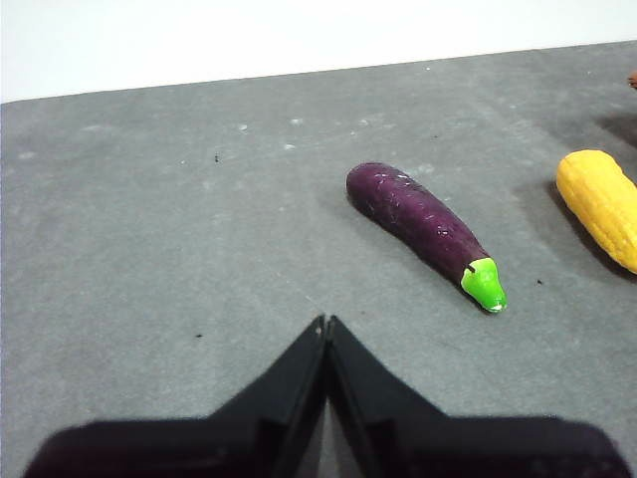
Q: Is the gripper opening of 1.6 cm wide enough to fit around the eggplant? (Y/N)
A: N
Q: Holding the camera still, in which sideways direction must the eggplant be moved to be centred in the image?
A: left
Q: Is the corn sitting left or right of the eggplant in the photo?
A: right
